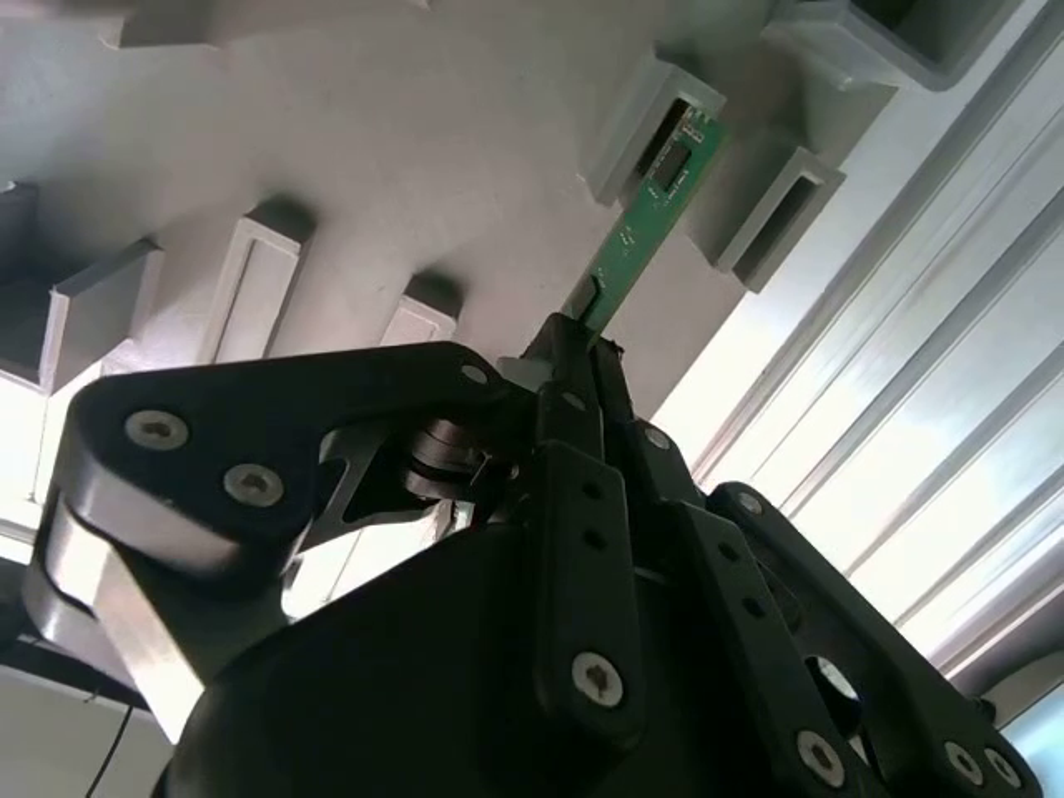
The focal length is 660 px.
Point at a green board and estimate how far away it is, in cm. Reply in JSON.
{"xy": [677, 170], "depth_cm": 15.1}
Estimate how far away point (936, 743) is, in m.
0.082
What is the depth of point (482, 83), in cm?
16.9
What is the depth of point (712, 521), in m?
0.101
